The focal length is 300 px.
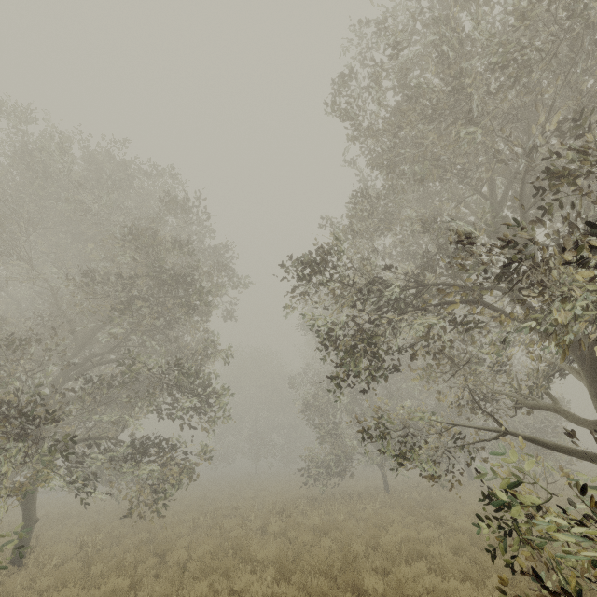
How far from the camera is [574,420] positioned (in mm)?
5172

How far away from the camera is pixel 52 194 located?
1170 cm

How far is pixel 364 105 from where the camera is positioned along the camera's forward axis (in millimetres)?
7266

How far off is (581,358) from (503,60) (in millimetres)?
5028

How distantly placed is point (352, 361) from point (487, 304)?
2.84m

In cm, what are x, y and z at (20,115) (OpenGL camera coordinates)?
(-944, 622, -1012)

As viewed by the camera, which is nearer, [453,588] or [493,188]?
[453,588]

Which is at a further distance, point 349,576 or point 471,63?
point 349,576

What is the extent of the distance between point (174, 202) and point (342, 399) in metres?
14.3

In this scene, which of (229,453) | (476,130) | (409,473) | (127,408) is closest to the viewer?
(476,130)

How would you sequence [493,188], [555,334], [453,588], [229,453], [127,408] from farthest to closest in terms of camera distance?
1. [229,453]
2. [127,408]
3. [493,188]
4. [453,588]
5. [555,334]

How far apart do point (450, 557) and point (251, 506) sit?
10.4m

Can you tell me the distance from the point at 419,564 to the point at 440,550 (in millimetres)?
1383

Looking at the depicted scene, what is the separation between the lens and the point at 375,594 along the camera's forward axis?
588 cm

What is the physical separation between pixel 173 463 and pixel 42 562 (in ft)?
13.2

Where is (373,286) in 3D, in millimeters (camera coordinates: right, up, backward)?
(1538, 239, -6113)

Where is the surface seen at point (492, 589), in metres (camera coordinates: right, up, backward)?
(3.81, -5.72, -5.88)

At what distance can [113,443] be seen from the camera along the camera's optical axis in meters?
9.48

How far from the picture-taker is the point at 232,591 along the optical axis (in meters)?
6.84

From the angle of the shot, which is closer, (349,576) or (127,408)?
(349,576)

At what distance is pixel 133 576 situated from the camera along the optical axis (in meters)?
7.26

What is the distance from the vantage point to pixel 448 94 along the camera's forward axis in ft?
18.4
